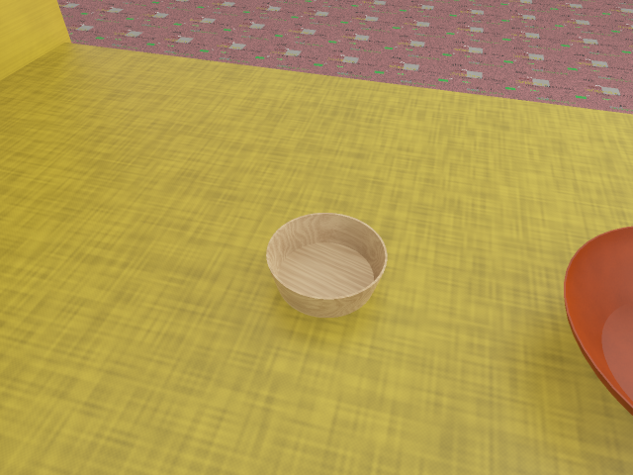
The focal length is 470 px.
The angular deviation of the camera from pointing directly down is 46 degrees.
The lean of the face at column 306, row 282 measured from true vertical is 90 degrees.
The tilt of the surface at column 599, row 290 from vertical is 49 degrees.
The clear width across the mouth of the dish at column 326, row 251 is 0.08 m.
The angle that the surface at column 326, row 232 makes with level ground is 77 degrees.
